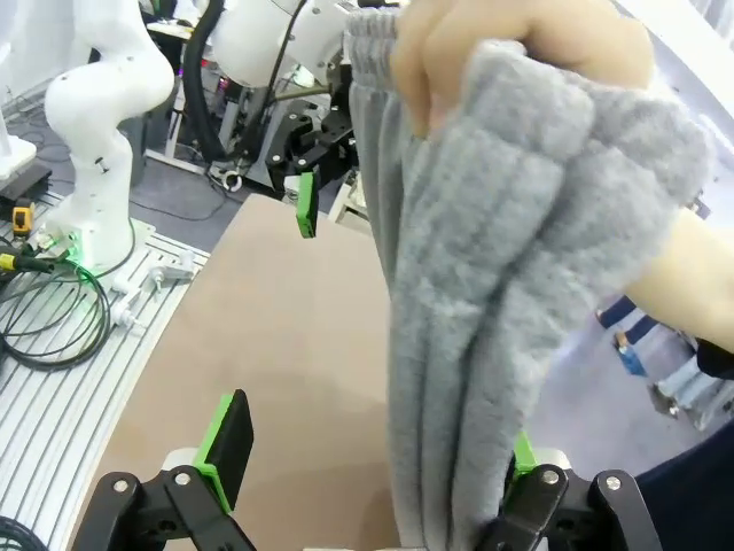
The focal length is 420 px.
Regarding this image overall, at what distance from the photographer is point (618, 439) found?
216.5 centimetres

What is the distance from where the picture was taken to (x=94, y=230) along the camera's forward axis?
2.086ft

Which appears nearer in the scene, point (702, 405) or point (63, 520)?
point (63, 520)

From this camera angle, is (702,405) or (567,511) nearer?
(567,511)

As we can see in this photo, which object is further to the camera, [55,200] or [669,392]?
[669,392]

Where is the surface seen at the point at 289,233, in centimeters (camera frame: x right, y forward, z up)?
(-14.9, 78.3, 10.4)

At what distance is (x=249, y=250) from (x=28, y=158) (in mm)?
632

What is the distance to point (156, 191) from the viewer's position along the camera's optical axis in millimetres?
2071

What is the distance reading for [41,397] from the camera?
1.552 ft

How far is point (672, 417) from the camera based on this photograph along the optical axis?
2.631 m

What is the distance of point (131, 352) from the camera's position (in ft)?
2.030

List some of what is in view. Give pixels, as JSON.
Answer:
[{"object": "cloth", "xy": [493, 253]}]

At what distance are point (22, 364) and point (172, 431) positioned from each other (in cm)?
33.6

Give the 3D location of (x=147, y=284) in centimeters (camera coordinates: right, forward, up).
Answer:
(-42.3, 72.1, 0.7)

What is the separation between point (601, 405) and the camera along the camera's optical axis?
234.5 centimetres

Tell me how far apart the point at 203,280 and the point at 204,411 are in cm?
22.6

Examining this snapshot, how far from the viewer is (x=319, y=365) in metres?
0.580

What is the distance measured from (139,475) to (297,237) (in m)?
0.527
